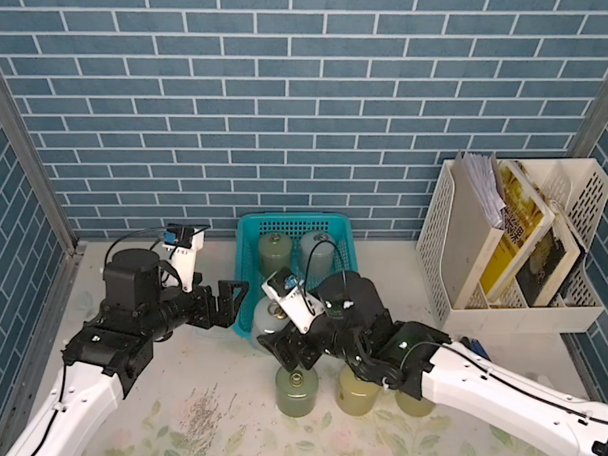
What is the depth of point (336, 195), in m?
1.16
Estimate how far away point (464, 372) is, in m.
0.53
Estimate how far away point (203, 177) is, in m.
1.13
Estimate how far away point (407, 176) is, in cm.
112.6
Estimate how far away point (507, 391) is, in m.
0.50
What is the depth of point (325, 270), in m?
1.15
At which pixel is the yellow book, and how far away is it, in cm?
(527, 214), 94.5 cm
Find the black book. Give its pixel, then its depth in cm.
(545, 269), 100.3 cm
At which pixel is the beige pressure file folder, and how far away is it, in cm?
(473, 236), 84.4 cm
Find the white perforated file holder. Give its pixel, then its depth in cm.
(503, 244), 101.6 cm
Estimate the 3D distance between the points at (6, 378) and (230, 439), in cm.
48.7
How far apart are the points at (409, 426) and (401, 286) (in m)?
0.34
